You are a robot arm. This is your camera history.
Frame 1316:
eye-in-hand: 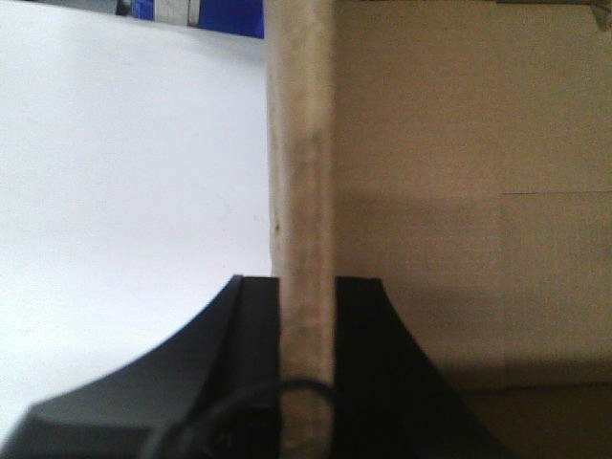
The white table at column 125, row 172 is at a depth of 0.483 m.
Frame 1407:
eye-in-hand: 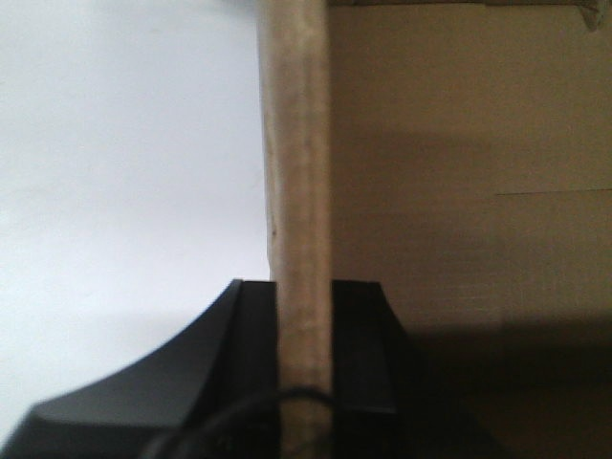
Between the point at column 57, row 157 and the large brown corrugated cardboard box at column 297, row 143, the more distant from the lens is the point at column 57, row 157.
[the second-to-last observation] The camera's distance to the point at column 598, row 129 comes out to 0.315 m.
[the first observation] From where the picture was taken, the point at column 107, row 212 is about 0.446 m away.
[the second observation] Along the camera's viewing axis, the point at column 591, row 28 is 0.327 m out.
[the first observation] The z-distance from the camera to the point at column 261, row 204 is 0.501 m.
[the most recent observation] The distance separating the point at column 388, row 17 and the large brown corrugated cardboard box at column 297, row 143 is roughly 0.284 m.
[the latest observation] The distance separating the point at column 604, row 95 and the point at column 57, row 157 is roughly 0.408 m.
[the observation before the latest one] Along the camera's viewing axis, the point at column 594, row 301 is 0.308 m out.
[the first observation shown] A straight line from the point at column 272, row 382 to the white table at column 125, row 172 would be 0.442 m long.
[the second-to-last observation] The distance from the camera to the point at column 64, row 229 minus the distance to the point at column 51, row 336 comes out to 0.061 m.
